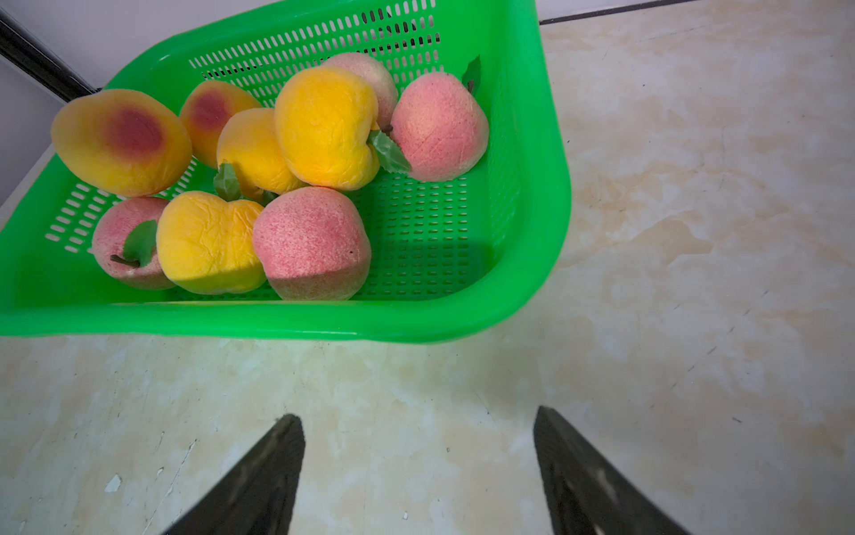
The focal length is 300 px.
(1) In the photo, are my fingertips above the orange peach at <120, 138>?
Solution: No.
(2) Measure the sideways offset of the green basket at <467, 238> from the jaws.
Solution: 1.5 inches right to line up with the green basket at <467, 238>.
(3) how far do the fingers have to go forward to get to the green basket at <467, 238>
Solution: Roughly 6.1 inches ahead of the tips.
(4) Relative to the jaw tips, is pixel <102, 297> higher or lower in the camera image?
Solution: Pixel <102, 297> is higher in the camera image.
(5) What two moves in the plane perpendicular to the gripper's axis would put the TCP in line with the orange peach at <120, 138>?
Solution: The sideways and vertical offset from the gripper's axis to the orange peach at <120, 138> is 8.4 inches left and 2.5 inches up.
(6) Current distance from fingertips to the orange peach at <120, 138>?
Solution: The gap is 10.8 inches.
